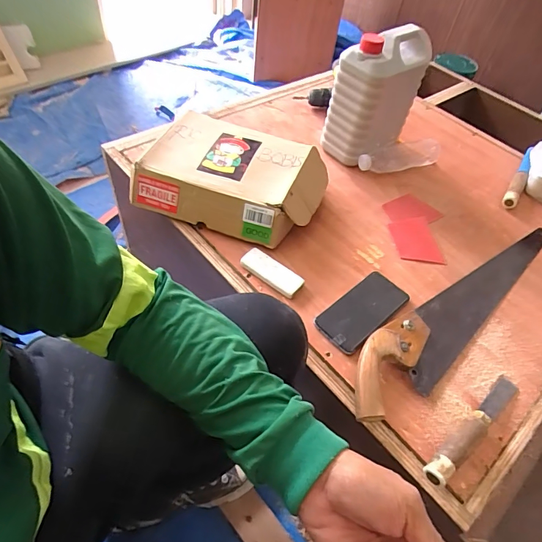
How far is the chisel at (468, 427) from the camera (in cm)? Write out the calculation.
Edge pixels: (511, 382), (430, 481)
True size ≈ 16.3 cm
Size in the image = √((511 − 430)² + (481 − 382)²) = 128 px
Focal length ≈ 400 px
Distance from the camera = focal length × true size ÷ size in the image = 400 × 16.3 ÷ 128 = 50.9 cm
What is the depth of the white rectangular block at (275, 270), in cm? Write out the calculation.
Edge pixels: (244, 254), (299, 290)
True size ≈ 10.4 cm
Size in the image = √((299 − 244)² + (290 − 254)²) = 66 px
Distance from the camera = focal length × true size ÷ size in the image = 400 × 10.4 ÷ 66 = 63.0 cm
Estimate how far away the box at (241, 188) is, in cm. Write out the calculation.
Edge pixels: (145, 152), (319, 206)
True size ≈ 33.4 cm
Size in the image = √((319 − 145)² + (206 − 152)²) = 182 px
Distance from the camera = focal length × true size ÷ size in the image = 400 × 33.4 ÷ 182 = 73.4 cm
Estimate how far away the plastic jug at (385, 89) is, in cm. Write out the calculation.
Edge pixels: (388, 29), (387, 173)
True size ≈ 28.9 cm
Size in the image = √((388 − 387)² + (173 − 29)²) = 144 px
Distance from the camera = focal length × true size ÷ size in the image = 400 × 28.9 ÷ 144 = 80.3 cm
